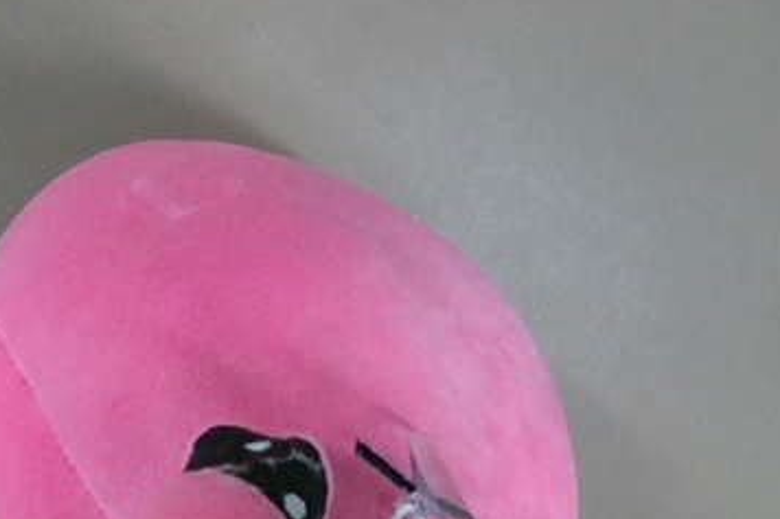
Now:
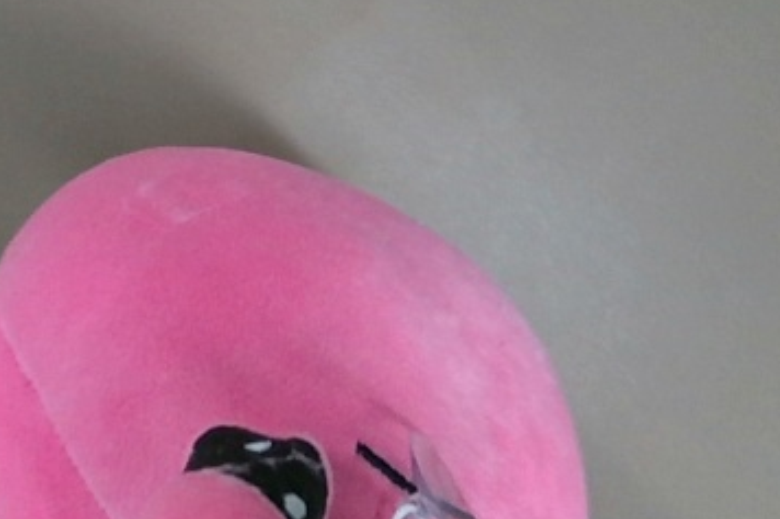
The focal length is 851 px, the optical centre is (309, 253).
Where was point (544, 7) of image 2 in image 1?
out of view
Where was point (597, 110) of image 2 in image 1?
[580, 43]
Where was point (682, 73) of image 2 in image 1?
out of view
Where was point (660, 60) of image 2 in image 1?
out of view
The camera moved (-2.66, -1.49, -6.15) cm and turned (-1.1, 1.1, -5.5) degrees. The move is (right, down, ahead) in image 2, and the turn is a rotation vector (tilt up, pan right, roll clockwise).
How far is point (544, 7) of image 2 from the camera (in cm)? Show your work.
Same point in image 1: out of view, so can't triangulate
Depth ≈ 42.4 cm
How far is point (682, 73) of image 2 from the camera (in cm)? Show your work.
Same point in image 1: out of view, so can't triangulate
Depth ≈ 42.5 cm
